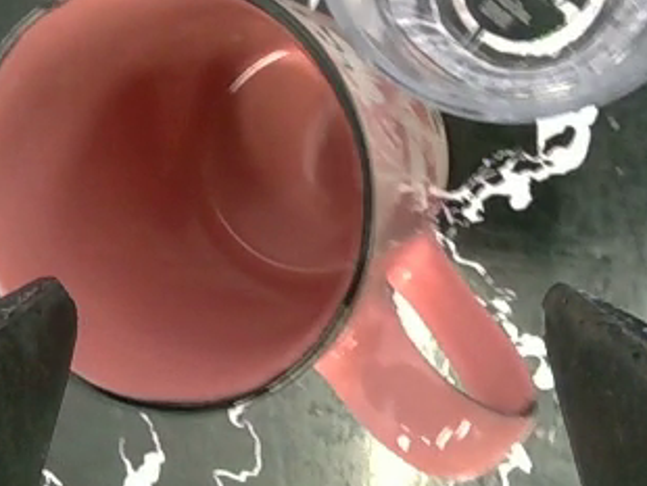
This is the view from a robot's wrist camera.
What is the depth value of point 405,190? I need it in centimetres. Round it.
17 centimetres
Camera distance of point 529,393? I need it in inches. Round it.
7 inches
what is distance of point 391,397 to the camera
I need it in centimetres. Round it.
15 centimetres
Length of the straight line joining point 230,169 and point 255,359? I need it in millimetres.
106 millimetres
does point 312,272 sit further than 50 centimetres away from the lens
No
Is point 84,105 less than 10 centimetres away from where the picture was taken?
No
